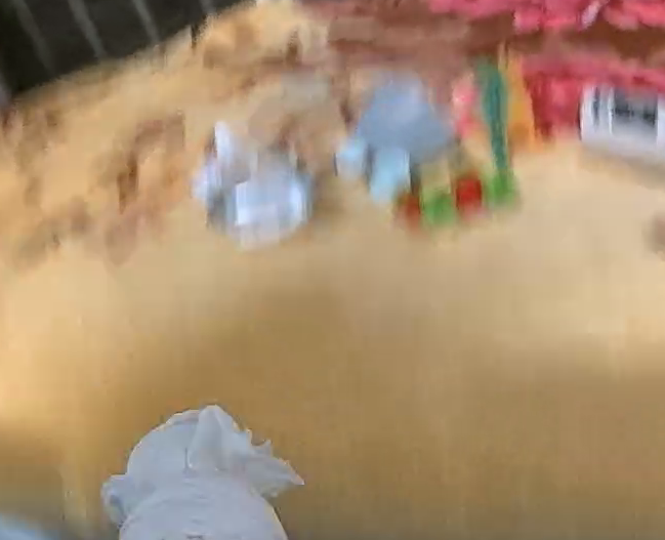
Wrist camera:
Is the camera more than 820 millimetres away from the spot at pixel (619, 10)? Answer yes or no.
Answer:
no
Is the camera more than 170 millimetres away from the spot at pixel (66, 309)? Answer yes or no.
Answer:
yes
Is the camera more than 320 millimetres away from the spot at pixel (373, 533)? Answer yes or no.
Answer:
no
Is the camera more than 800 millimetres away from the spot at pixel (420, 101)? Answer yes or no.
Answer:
no
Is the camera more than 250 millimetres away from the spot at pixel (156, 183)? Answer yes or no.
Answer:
yes
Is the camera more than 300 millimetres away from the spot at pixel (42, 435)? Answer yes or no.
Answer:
no
